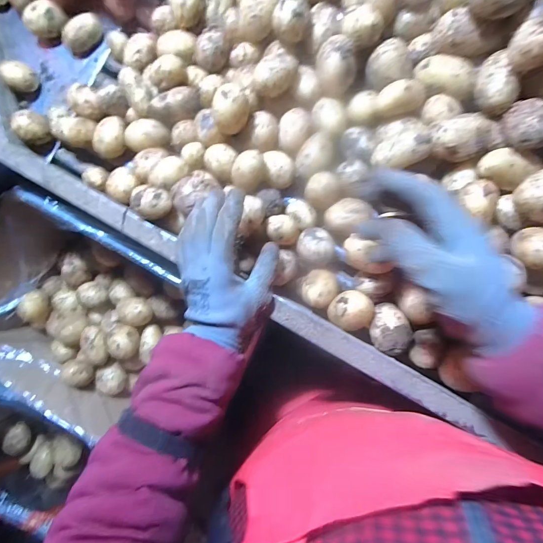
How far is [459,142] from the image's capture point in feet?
1.11

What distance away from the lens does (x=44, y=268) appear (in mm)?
532

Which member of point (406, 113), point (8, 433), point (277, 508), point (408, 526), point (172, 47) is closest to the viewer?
point (408, 526)

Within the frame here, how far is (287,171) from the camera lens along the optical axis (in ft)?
1.31

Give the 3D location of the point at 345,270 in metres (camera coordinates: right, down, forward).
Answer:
(0.093, -0.001, 0.404)

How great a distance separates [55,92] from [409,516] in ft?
2.19

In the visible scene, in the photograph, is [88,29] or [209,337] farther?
[88,29]

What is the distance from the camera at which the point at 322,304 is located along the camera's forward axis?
37.8cm

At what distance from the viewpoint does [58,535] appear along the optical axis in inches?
9.96

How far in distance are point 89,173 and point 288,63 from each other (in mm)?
288

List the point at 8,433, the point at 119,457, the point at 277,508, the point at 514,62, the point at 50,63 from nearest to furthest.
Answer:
the point at 277,508
the point at 119,457
the point at 514,62
the point at 50,63
the point at 8,433

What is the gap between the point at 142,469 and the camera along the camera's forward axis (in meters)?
0.28

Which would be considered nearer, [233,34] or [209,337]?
[209,337]

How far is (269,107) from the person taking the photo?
16.95 inches

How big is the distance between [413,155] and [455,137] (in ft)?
0.14

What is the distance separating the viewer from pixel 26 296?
1.723ft

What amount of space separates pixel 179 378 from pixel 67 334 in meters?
0.32

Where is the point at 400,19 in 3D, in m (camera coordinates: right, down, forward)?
(0.156, -0.303, 0.399)

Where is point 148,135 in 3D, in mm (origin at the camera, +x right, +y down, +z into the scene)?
(-162, -179, 433)

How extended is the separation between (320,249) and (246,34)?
29.2 centimetres

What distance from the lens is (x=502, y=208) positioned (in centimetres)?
35.7

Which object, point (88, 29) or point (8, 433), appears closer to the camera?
point (88, 29)

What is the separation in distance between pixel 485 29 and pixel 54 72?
1.905 feet
